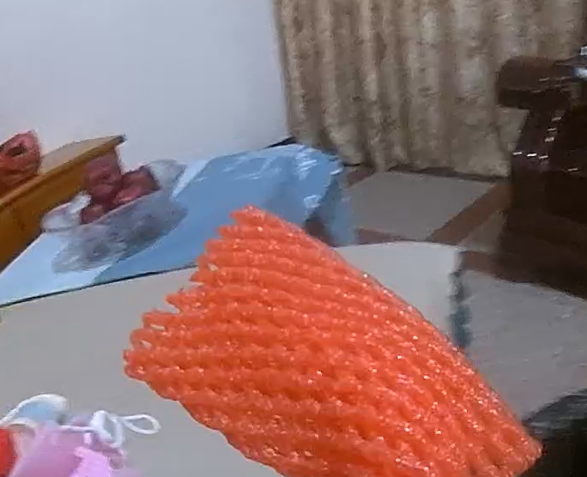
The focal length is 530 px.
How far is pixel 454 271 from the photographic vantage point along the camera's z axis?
604mm

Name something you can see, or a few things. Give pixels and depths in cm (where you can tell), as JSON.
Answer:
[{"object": "orange foam net", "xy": [326, 389]}, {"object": "fruit bowl", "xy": [111, 200], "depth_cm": 85.3}]

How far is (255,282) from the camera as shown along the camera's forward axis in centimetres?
15.8

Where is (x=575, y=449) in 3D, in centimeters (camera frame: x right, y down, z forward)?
(18.4, 13.4, 29.0)

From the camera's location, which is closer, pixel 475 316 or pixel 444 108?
pixel 475 316

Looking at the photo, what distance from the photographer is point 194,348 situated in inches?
6.02

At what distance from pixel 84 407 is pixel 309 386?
1.480ft

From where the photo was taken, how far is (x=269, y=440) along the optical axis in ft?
0.411

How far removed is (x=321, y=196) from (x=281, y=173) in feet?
0.458

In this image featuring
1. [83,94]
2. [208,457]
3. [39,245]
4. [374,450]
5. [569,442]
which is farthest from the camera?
[83,94]

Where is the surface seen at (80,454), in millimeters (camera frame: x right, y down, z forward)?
(-87, 76, 183)

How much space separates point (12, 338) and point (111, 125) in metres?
1.566

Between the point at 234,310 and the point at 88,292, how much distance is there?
662 millimetres

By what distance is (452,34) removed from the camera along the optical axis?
2.107m

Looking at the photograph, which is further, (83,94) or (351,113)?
(351,113)

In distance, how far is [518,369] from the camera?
108.6 cm

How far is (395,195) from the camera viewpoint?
2.219 m

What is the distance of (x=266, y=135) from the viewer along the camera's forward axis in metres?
2.767
